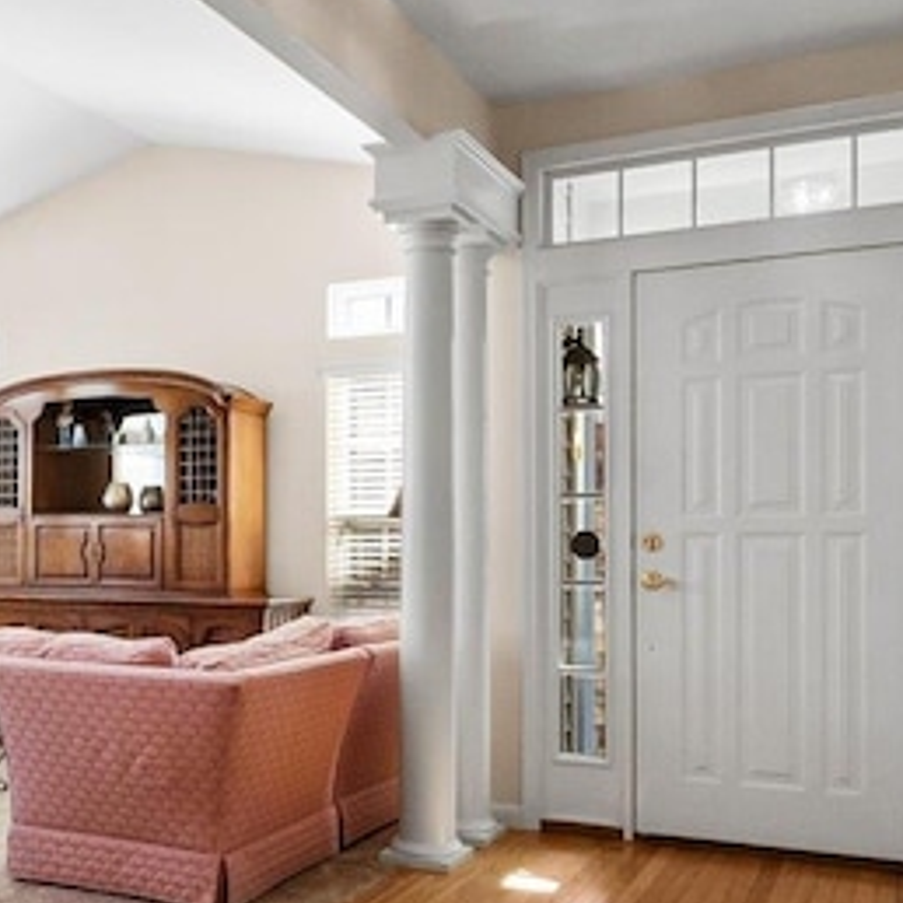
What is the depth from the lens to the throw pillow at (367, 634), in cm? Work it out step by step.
Edges: (336, 633), (400, 627)
Physical span parallel to the image plane: about 24.3 cm
Span in the image = sqrt((400 - 336)^2 + (633 - 627)^2) = 64 px
Focal length: about 1240 px
Depth = focal length * physical span / span in the image = 1240 * 24.3 / 64 = 470.8 cm
